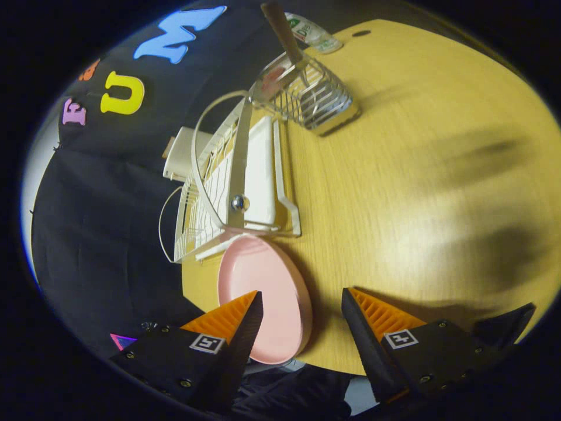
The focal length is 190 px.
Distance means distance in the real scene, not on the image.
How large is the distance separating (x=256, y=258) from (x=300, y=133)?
21.2 cm

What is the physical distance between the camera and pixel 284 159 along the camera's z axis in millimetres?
274

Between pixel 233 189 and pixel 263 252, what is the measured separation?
0.11m

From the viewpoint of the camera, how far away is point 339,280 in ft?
0.52

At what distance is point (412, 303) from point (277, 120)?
0.34 metres

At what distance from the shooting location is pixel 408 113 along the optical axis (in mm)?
129

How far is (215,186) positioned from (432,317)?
0.54m

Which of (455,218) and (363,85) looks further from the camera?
(363,85)

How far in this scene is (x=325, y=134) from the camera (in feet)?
0.70

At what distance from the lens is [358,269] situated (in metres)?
0.15

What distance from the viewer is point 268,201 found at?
23.6cm

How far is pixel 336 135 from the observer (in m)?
0.20

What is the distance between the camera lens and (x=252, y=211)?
302mm

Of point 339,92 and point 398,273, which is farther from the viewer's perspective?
point 339,92

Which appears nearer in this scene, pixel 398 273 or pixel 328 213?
pixel 398 273

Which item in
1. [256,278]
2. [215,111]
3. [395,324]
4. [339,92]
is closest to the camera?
[395,324]

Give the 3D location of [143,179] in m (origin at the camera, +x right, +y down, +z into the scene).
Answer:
(-0.891, -0.237, 0.988)

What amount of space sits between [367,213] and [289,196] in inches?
4.49

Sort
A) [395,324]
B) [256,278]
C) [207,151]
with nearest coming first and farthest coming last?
[395,324] → [256,278] → [207,151]

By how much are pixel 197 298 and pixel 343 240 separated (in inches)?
22.39

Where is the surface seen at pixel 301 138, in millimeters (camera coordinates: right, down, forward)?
(28, -116, 251)

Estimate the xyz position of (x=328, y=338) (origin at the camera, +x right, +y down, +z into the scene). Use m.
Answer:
(0.044, 0.148, 0.148)

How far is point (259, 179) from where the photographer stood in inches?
12.13
